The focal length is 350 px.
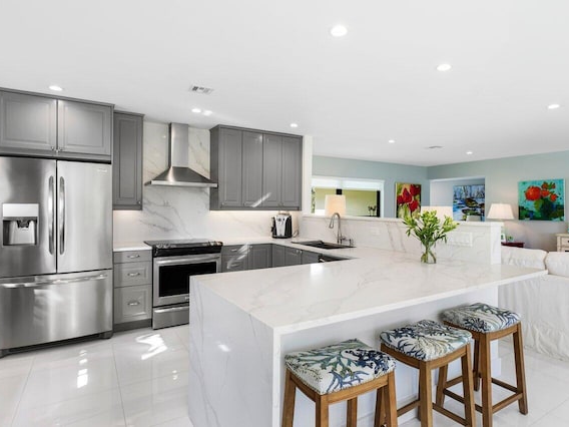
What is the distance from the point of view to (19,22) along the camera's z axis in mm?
2127

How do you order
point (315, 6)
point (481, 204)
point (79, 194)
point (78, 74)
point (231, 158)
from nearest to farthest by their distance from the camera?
1. point (315, 6)
2. point (78, 74)
3. point (79, 194)
4. point (231, 158)
5. point (481, 204)

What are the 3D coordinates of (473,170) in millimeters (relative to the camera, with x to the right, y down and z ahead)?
(4227, -952, 7773)

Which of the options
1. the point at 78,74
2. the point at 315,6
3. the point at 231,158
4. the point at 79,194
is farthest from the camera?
the point at 231,158

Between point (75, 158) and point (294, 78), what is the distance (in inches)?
91.2

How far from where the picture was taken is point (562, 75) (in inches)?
109

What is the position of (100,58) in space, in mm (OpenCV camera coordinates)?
(-1344, -1133, 2611)

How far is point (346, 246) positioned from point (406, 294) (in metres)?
2.36

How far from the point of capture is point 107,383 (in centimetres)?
271

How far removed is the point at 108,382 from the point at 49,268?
1313 millimetres

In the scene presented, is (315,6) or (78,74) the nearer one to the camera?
(315,6)

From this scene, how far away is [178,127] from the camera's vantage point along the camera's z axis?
452cm

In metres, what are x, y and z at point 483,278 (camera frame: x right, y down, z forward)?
(1.23, 0.40, 2.15)

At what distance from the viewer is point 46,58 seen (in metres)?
2.63

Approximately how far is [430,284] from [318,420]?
1.00m

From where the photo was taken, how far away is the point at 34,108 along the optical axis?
3.36 meters

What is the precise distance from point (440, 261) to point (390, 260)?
1.28 ft

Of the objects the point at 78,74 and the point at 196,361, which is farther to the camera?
the point at 78,74

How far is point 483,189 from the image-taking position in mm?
8142

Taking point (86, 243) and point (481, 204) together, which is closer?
point (86, 243)

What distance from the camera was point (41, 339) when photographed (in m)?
3.32

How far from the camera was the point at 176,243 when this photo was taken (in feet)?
13.6

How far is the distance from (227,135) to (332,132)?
1496 millimetres
